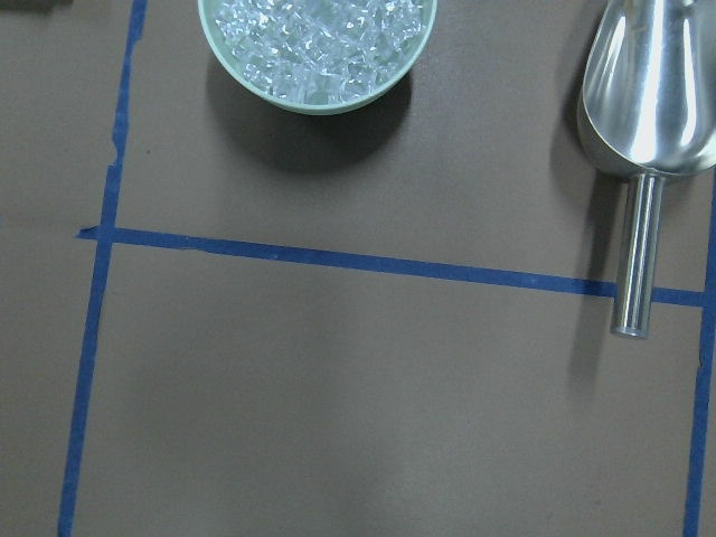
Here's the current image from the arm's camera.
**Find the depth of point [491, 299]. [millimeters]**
337 mm

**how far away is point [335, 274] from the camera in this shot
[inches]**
13.3 in

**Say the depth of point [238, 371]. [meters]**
0.335 m

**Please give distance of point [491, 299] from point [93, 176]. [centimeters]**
27.3 cm

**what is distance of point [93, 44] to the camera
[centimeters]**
34.4 cm

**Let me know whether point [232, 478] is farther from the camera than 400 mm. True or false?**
false

